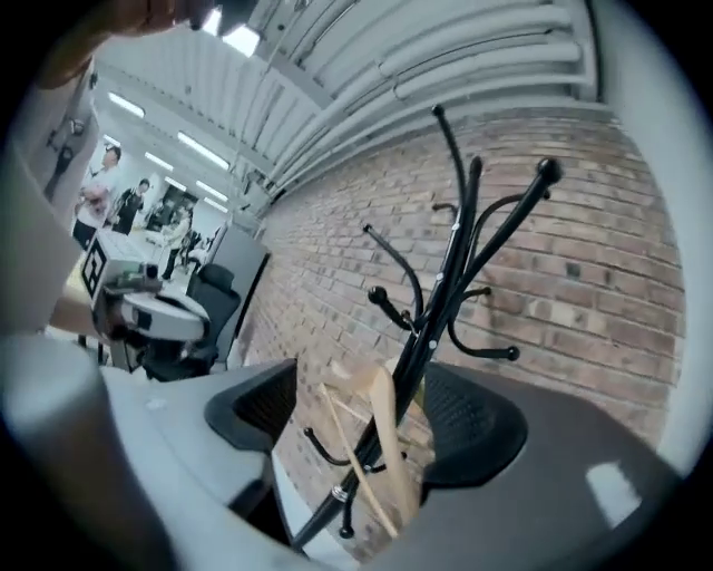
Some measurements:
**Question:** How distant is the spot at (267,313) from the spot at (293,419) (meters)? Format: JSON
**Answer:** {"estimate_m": 0.82}

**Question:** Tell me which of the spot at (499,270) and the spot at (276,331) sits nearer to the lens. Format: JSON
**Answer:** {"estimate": "spot at (499,270)"}

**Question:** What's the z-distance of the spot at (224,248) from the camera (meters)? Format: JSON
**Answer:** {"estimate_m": 1.40}

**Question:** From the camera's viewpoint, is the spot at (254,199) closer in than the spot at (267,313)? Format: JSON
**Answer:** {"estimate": false}

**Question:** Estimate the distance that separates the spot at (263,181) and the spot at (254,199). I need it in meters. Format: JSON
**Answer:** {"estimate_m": 0.80}

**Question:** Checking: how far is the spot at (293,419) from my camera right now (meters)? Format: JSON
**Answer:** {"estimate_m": 0.65}

